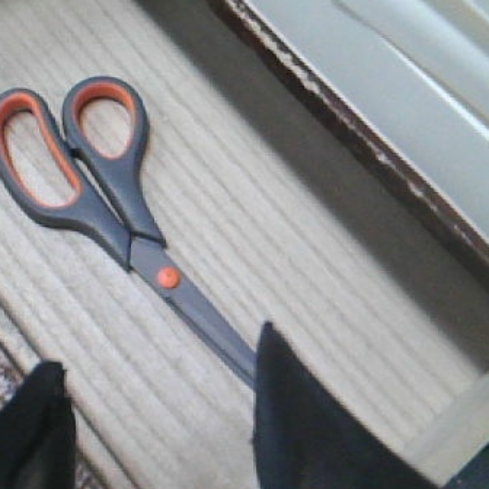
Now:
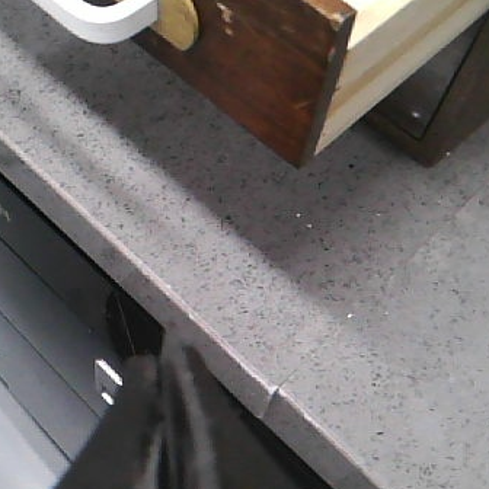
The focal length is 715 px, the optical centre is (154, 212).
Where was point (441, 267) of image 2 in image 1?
out of view
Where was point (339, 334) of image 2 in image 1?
out of view
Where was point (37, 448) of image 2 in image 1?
out of view
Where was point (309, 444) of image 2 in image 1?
out of view
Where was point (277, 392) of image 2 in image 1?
out of view
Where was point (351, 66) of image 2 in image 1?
out of view
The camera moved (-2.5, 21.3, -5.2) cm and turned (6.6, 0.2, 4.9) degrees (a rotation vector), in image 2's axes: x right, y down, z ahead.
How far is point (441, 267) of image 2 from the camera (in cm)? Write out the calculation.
In image 1: out of view, so can't triangulate
Depth by eye ~ 38.6 cm
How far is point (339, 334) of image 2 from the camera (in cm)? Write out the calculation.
In image 1: out of view, so can't triangulate
Depth by eye ~ 36.0 cm
